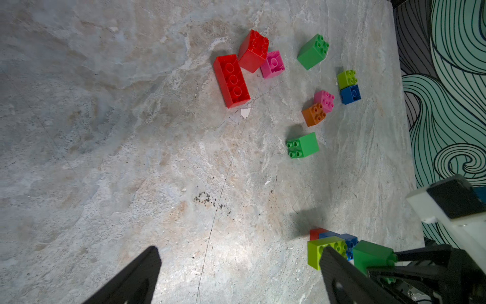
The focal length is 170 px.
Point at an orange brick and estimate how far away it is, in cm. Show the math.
Position in the image: (314, 115)
Edges: (304, 118), (323, 111)
Span in pixels = √((323 − 304)² + (118 − 111)²) = 20 px
Actual span ≈ 3.8 cm
Depth = focal length × actual span ÷ span in pixels = 170 × 3.8 ÷ 20 = 32.3 cm
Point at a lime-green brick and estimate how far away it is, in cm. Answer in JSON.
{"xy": [346, 77], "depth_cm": 37.4}
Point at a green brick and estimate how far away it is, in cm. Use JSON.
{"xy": [312, 53], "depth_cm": 31.4}
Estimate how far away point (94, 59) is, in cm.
19.2
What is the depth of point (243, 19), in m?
0.290
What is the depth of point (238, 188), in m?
0.258
